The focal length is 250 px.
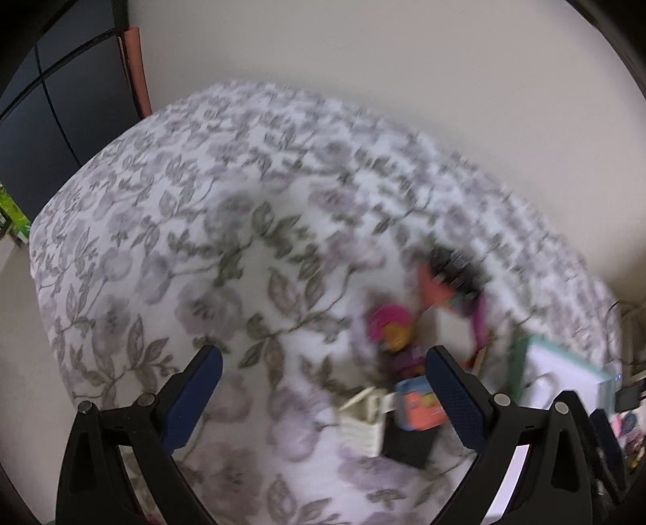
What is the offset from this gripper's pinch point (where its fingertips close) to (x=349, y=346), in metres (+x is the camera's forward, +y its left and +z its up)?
(0.083, -0.025, -0.026)

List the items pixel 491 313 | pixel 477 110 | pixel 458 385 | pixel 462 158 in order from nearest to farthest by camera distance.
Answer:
pixel 458 385 < pixel 491 313 < pixel 477 110 < pixel 462 158

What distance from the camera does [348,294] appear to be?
0.777ft

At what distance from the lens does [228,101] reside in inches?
17.27

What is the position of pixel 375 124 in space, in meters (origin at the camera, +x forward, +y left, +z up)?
(0.404, -0.103, 0.295)

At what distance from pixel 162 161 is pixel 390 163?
37.9 centimetres

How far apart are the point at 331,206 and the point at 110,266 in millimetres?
294

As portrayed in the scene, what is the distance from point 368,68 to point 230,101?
0.32 metres

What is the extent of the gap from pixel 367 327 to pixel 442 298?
7.9 cm

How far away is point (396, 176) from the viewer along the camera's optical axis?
32.8cm

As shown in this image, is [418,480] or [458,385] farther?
[418,480]

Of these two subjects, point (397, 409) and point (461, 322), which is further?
point (461, 322)

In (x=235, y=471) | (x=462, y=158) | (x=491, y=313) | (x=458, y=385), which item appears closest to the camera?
(x=458, y=385)

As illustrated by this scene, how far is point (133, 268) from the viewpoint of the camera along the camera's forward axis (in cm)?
23.1

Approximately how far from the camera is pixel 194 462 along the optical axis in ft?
0.49

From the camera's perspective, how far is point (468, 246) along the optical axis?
0.912 ft

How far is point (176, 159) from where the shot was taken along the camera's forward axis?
326 mm

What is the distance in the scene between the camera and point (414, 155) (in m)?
0.36

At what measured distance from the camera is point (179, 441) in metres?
0.06

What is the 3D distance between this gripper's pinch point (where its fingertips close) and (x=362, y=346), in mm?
96

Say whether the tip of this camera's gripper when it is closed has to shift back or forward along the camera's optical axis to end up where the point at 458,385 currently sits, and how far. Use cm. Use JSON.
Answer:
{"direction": "back", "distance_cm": 5.3}

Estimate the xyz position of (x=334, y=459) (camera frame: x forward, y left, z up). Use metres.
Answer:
(0.166, -0.010, -0.151)

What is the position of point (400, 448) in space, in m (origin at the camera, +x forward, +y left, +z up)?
(0.149, -0.060, -0.129)

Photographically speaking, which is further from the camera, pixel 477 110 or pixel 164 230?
pixel 477 110

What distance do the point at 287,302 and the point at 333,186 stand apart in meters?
0.17

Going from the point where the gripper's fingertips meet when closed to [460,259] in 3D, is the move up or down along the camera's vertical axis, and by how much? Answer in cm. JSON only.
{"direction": "up", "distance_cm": 5.2}

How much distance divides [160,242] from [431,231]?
330mm
